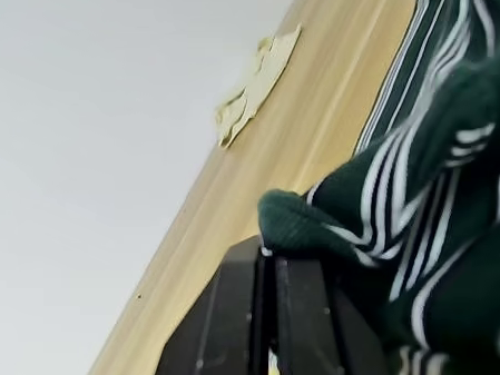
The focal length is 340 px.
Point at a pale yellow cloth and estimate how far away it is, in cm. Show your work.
Position in the image: (238, 108)
Edges: (218, 139), (286, 34)
Apparent size = sqrt((286 - 218)^2 + (139 - 34)^2) = 125 px
True size: about 20.5 cm
Depth = focal length * true size / apparent size = 340 * 20.5 / 125 = 55.8 cm
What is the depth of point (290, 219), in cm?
7.6
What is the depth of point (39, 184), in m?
0.487
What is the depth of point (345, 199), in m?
0.082
